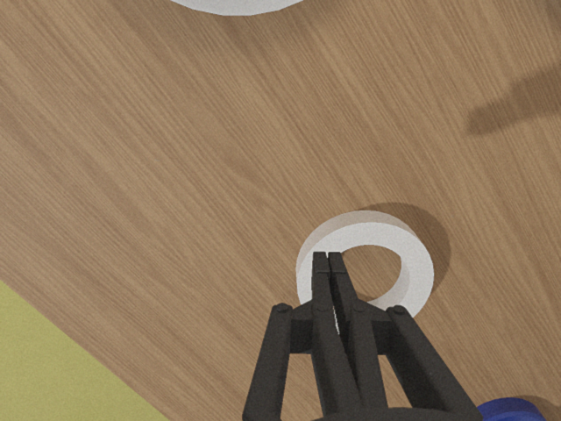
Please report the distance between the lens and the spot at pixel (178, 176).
12.2 inches, roughly.
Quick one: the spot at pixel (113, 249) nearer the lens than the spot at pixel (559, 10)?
no
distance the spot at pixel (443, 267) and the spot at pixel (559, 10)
Just about 8.3 inches.
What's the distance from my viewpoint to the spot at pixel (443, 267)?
Approximately 13.6 inches.
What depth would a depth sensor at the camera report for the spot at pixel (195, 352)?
It's 15.1 inches away.
